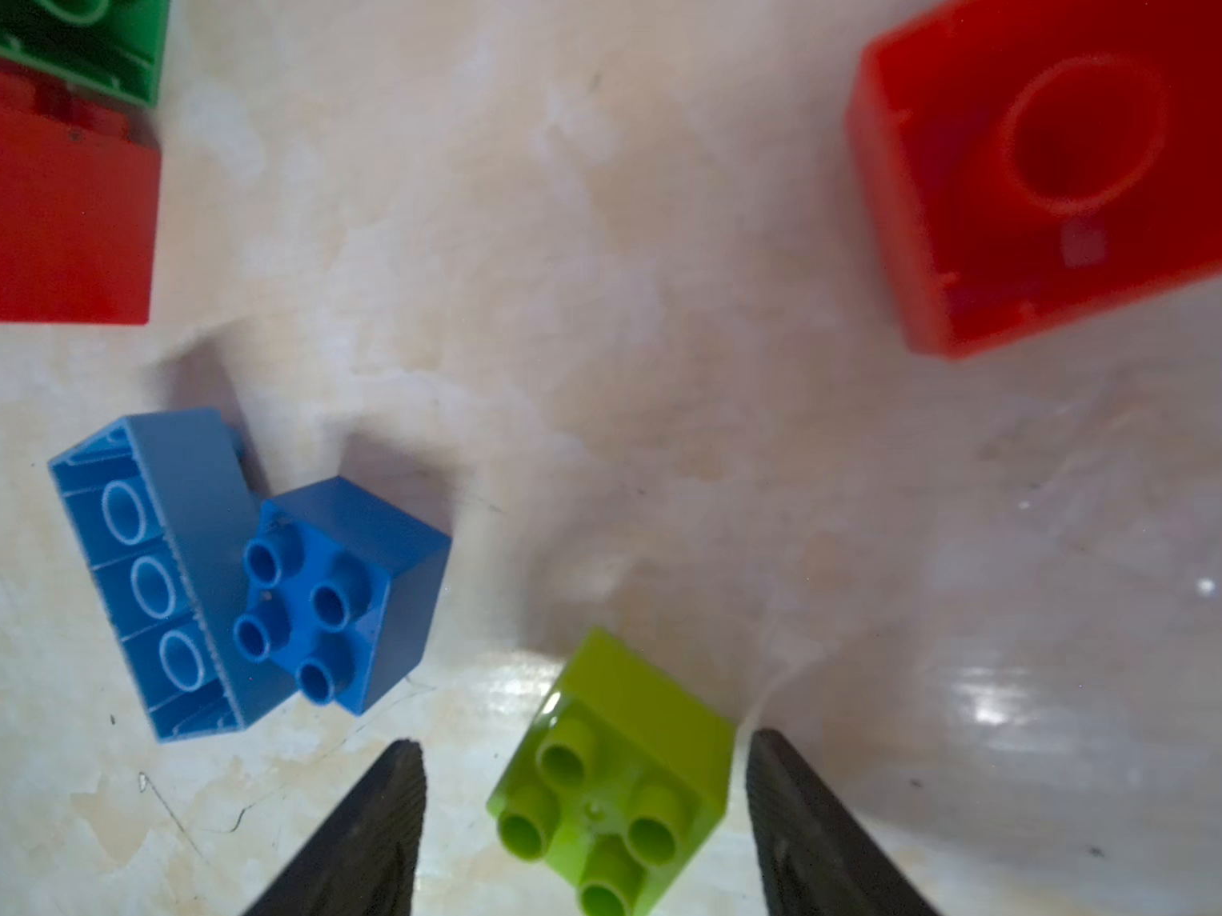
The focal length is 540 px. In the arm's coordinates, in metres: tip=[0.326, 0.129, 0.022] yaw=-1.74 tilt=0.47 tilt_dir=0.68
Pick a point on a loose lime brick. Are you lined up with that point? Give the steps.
Loose lime brick: pixel (615, 781)
Where the gripper would land: (588, 768)
Error right in the image ≈ 0.007 m
Error up in the image ≈ 0.002 m
Image right, in the arm's axes = (cos(yaw), sin(yaw)) = (cos(-1.74), sin(-1.74)) = (-0.168, -0.986)
Image up, in the arm's axes = (-sin(yaw), cos(yaw)) = (0.986, -0.168)
Move = error right × image right + error up × image up = 0.007 × (-0.168, -0.986) + 0.002 × (0.986, -0.168) = (0.001, -0.007) m
Target = tip + move = (0.326, 0.129) + (0.001, -0.007) = (0.327, 0.122) m
Length of the move = √(0.001² + (-0.007)²) = 0.007 m
Lined up (within 0.02 m)? 0.007 < 0.02, so yes
